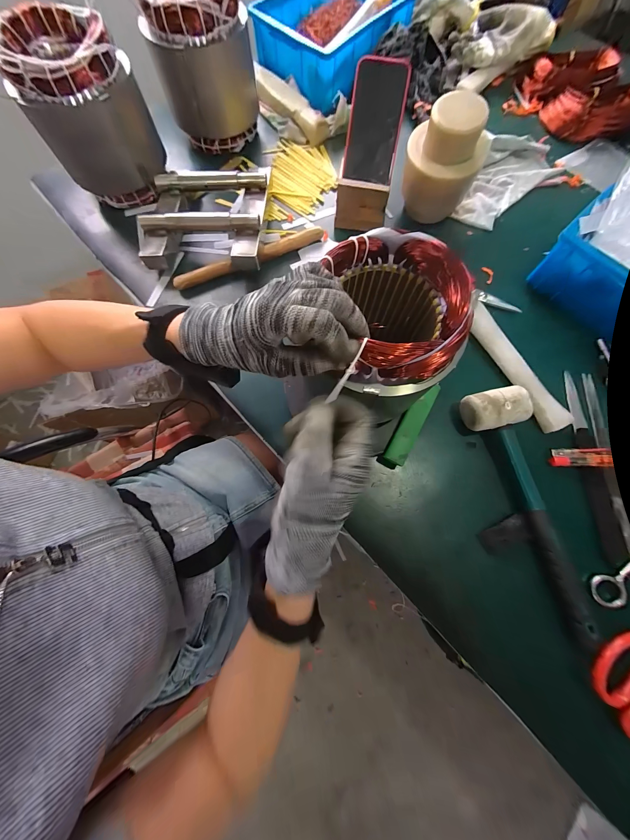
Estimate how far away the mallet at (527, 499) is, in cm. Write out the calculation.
Opposite edges: (472, 394), (600, 645)
Physical size ≈ 32.7 cm
Size in pixels = √((600 − 472)² + (645 − 394)²) = 282 px
Focal length ≈ 270 px
Distance = focal length × physical size ÷ size in pixels = 270 × 32.7 ÷ 282 = 31.3 cm
